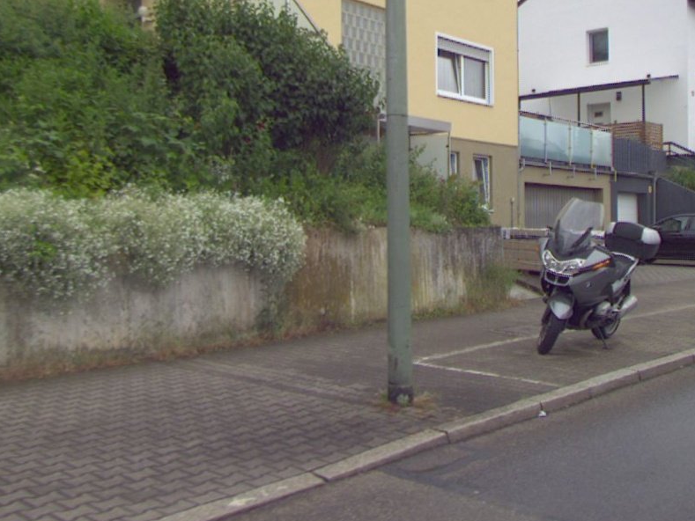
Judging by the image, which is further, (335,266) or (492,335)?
(335,266)

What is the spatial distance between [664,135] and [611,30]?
5.14 metres

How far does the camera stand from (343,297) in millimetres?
10818

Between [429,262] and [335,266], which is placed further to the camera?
[429,262]

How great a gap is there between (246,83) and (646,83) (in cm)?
2631

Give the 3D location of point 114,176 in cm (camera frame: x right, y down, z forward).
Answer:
(-245, -85, 912)

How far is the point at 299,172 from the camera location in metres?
11.5

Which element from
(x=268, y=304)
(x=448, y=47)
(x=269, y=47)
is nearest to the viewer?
(x=268, y=304)

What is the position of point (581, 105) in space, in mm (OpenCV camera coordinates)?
(9553, -6114, 35444)

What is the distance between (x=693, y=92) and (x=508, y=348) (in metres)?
27.0

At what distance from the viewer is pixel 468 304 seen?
41.0 feet

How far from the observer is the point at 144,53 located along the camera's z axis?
11.7 meters

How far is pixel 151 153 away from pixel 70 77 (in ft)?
3.93

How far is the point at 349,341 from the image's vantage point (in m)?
9.51

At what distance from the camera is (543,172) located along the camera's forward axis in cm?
2463

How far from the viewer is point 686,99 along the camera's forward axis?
33.3 metres

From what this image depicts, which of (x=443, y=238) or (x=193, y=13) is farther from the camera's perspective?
(x=443, y=238)

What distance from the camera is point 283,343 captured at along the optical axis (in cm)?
934

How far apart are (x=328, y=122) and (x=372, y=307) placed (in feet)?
8.49

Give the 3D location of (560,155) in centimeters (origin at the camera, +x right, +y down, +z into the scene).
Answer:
(616, -293, 2526)

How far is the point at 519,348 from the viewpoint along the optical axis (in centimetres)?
915

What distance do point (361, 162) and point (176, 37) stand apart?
3.80 meters

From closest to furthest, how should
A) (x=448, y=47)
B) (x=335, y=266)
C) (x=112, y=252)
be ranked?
(x=112, y=252), (x=335, y=266), (x=448, y=47)
